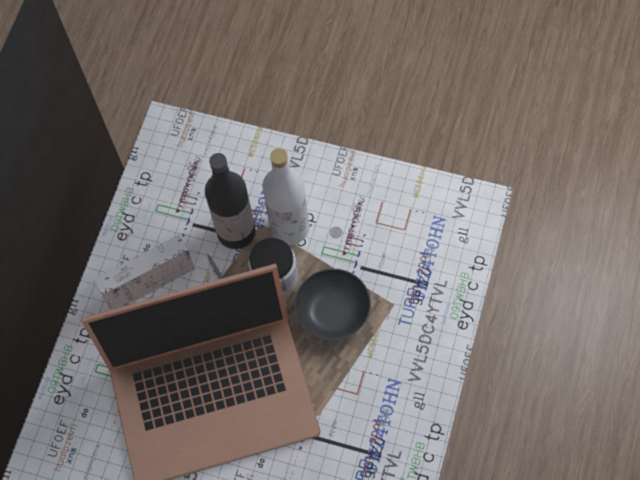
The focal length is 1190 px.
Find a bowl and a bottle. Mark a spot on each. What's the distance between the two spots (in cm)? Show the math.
Bowl: at (332, 304), depth ≈ 222.5 cm
Bottle: at (229, 205), depth ≈ 210.6 cm
Gap in the image plane ≈ 25.9 cm
Depth gap = 222.5 − 210.6 = 11.9 cm
Straight-line distance = √(gap in the image plane² + depth gap²) = √(25.9² + 11.9²) = 28.5 cm
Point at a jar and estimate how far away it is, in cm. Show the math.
Position in the image: (278, 256)
Edge pixels: (255, 246), (297, 279)
Apparent size = √((297 − 255)² + (279 − 246)²) = 53 px
Actual size ≈ 10.4 cm
Distance from the camera = focal length × actual size ÷ apparent size = 1190 × 10.4 ÷ 53 = 233.5 cm
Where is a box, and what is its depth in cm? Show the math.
Position in the image: (145, 273)
Edge pixels: (102, 295), (187, 251)
Apparent size = √((187 − 102)² + (295 − 251)²) = 96 px
Actual size ≈ 17.4 cm
Distance from the camera = focal length × actual size ÷ apparent size = 1190 × 17.4 ÷ 96 = 215.7 cm
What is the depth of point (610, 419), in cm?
275.7
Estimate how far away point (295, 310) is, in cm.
218.9
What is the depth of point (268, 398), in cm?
215.0
